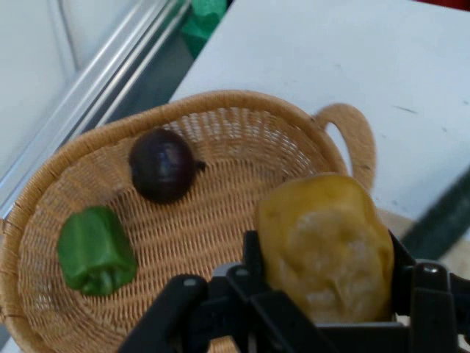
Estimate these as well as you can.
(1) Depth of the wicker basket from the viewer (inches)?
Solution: 20.0 inches.
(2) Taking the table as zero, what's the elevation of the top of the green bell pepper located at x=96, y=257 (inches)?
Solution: 3.5 inches.
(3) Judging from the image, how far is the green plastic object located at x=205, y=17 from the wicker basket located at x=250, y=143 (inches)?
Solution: 12.5 inches.
